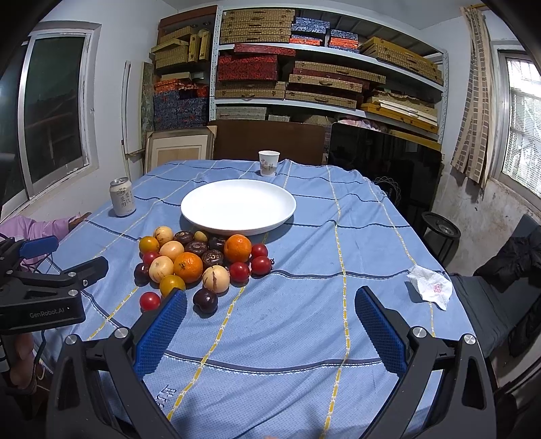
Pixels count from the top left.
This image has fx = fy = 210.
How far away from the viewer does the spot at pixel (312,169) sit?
About 80.9 cm
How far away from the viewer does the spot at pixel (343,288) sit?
About 29.7 cm
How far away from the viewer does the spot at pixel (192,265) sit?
About 27.8 cm
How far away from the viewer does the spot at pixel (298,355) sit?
About 20.3 cm
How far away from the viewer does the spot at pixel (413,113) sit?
About 114.7 cm
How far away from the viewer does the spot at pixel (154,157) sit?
About 149.2 cm
